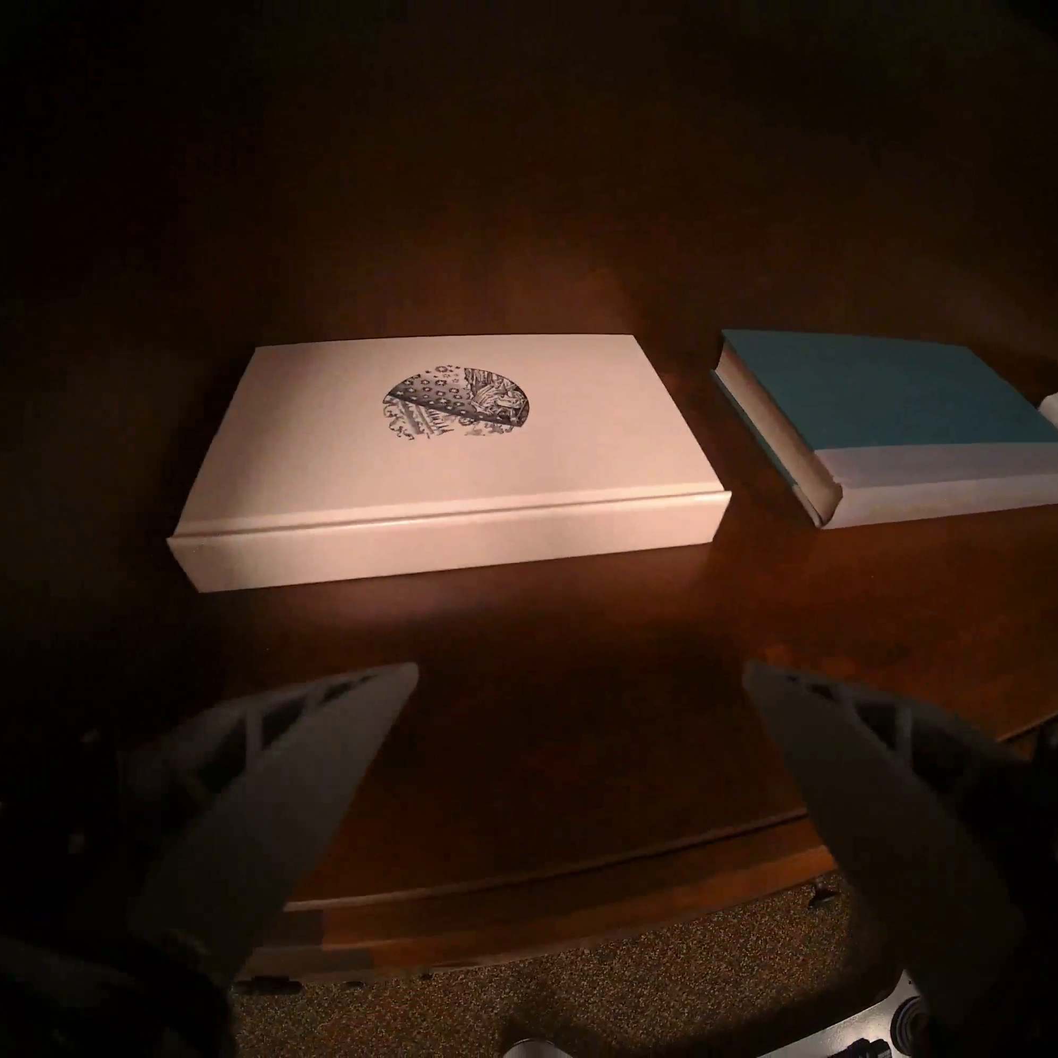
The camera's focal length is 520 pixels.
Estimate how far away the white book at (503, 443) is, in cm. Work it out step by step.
Physical size: about 23.2 cm
Edge pixels: (199, 472), (687, 427)
Apparent size = sqrt((687 - 199)^2 + (472 - 427)^2) = 490 px
Distance from the camera = focal length * physical size / apparent size = 520 * 23.2 / 490 = 24.6 cm
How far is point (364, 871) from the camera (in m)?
0.145
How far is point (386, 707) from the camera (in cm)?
10.0
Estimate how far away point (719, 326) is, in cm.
34.7
